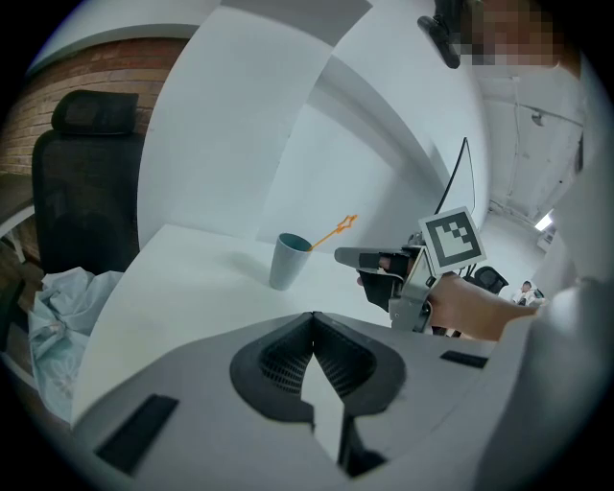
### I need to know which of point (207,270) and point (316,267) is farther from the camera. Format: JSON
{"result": "point (316,267)"}

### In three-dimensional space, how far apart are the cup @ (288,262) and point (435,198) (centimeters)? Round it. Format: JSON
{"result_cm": 154}

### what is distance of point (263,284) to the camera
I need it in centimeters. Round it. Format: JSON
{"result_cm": 32}

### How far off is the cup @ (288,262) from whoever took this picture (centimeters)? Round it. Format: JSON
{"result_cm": 28}

